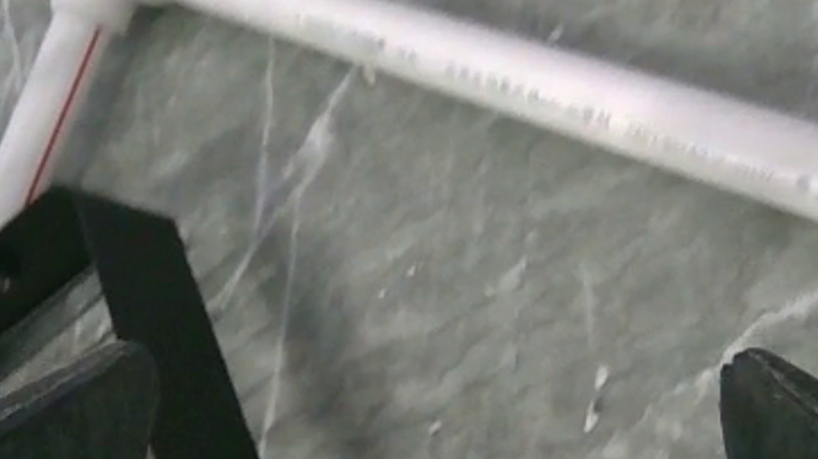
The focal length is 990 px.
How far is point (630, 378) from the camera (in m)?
0.300
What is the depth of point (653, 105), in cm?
28.4
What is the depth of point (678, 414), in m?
0.291
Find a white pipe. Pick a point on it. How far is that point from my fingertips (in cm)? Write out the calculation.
Where the fingertips would meet: pixel (436, 365), depth ~ 14.9 cm
White pipe: pixel (780, 160), depth ~ 26.3 cm
Ahead = object depth - fingertip depth = 26.3 - 14.9 = 11.4 cm
Right of the fingertips ~ 8.7 cm
Down from the fingertips ~ -4.0 cm
Distance = sqrt(ahead**2 + right**2 + down**2) = sqrt(11.4**2 + 8.7**2 + (-4.0)**2) = 14.9 cm
